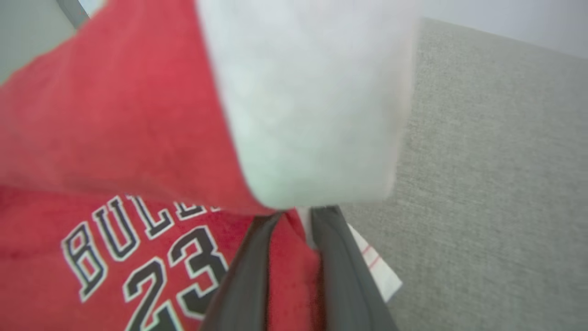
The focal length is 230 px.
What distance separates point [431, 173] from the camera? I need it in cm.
11.8 cm.
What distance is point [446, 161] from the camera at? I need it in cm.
12.2 cm.
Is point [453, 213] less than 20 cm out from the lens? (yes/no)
Yes.
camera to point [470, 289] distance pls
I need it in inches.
3.5 in.
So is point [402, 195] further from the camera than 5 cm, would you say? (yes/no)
Yes.
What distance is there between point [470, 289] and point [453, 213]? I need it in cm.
3.4 cm.
